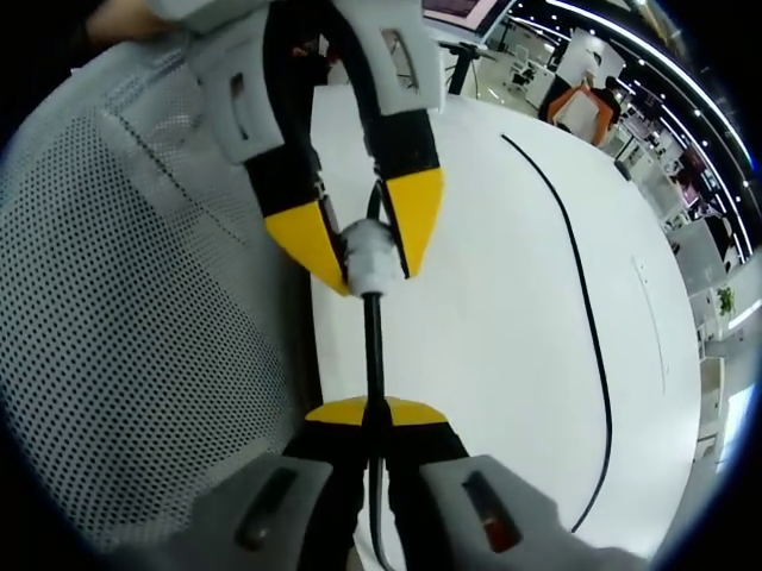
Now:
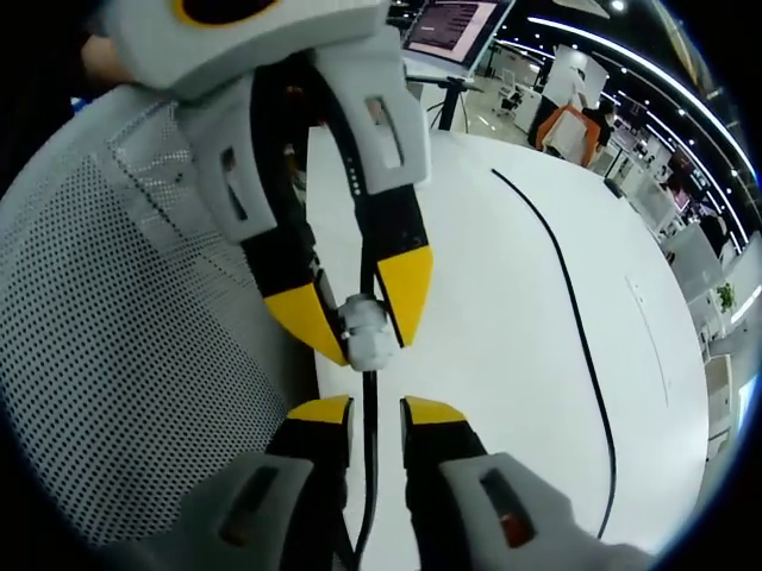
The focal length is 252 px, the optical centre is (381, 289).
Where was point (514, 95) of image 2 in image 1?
[527, 71]
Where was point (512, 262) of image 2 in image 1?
[520, 225]
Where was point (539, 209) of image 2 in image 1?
[549, 179]
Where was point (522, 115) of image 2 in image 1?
[533, 91]
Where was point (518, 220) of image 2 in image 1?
[527, 186]
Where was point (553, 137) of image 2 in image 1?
[564, 114]
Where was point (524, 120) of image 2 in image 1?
[535, 96]
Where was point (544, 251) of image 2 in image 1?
[553, 219]
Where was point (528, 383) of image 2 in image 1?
[533, 349]
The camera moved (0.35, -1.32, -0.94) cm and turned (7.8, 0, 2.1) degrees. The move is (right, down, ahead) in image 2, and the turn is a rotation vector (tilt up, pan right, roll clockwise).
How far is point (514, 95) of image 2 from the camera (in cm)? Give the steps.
Same point in image 1: (527, 71)
Lens distortion: too large to triangulate
Depth ~ 316.6 cm
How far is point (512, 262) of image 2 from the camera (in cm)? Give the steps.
Same point in image 1: (520, 225)
Lens distortion: too large to triangulate
Depth ~ 28.6 cm
